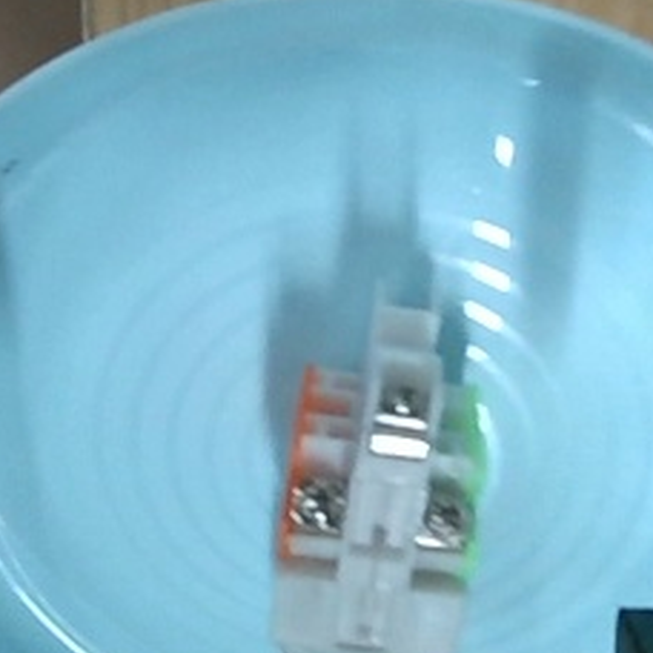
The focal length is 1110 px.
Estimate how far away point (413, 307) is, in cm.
19.0
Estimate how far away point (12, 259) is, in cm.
18.6
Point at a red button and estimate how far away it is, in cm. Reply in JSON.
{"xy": [370, 531], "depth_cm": 18.3}
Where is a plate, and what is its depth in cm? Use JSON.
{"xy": [61, 325], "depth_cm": 19.4}
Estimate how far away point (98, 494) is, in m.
0.210
